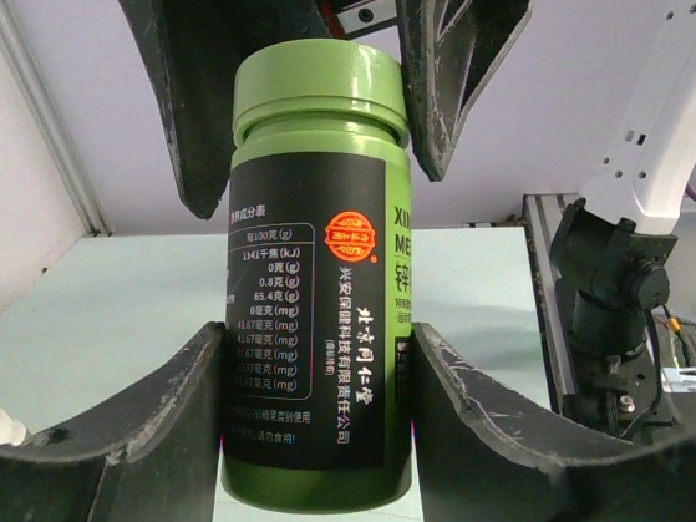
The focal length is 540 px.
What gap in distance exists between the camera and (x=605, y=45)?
667mm

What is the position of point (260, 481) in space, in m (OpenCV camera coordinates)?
(-0.020, 0.050, 0.120)

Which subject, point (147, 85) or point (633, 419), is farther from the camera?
point (147, 85)

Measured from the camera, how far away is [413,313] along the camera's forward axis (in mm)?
618

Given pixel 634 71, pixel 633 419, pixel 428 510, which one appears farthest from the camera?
pixel 634 71

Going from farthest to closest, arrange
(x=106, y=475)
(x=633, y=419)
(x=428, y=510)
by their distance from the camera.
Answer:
(x=633, y=419), (x=428, y=510), (x=106, y=475)

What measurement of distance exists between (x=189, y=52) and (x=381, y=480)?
154mm

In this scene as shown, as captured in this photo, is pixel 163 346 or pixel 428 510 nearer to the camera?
pixel 428 510

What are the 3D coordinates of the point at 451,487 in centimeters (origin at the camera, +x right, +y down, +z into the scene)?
(1.9, 4.2, 10.0)

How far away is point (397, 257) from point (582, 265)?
37.4 centimetres

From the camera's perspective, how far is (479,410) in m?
0.089

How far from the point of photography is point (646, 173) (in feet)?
1.344

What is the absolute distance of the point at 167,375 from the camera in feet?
0.333

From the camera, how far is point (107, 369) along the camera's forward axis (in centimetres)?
60.3

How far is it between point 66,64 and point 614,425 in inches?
33.73

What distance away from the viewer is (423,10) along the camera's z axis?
137 mm

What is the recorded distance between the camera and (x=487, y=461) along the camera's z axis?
79 mm

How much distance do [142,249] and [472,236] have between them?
0.498 meters

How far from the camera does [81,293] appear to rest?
0.745 meters

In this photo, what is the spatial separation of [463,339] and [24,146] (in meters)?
0.719

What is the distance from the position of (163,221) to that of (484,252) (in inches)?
22.11

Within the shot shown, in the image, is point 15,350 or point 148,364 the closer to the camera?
point 148,364

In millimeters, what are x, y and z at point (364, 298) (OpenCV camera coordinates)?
(4, 9, 125)
